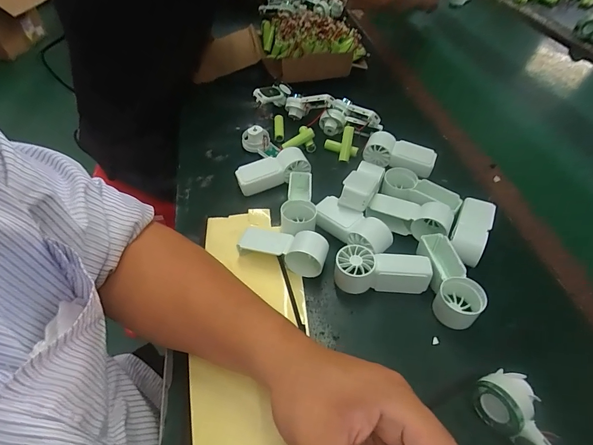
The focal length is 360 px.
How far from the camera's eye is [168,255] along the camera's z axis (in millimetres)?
306

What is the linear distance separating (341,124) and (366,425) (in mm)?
426

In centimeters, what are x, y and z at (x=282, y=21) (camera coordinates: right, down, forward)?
(-2.8, -41.0, 72.5)

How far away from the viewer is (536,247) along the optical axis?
1.320ft

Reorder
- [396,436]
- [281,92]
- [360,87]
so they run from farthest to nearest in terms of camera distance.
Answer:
[360,87]
[281,92]
[396,436]

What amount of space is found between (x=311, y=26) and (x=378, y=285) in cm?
55.3

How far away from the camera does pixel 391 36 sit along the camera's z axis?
39.15 inches

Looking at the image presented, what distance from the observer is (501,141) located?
74.5 cm

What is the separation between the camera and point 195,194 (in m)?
0.467

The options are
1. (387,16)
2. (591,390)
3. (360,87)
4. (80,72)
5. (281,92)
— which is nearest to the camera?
(591,390)

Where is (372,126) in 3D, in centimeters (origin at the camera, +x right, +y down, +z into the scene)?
(11.1, -14.1, 52.1)

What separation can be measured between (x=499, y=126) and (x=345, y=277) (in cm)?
60.5

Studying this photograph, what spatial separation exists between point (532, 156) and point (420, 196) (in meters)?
0.477

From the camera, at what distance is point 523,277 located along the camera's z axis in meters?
0.391

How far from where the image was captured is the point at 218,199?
0.466m

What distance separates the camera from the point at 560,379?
1.127ft

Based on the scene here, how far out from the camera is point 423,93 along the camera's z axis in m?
0.658

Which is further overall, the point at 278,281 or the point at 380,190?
the point at 380,190

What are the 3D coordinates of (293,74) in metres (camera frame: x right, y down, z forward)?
(-0.005, -0.269, 0.645)

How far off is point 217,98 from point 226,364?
1.706 ft

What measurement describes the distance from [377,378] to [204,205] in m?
0.316

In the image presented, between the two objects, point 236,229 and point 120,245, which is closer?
point 120,245

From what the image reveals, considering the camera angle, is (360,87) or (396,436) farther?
(360,87)
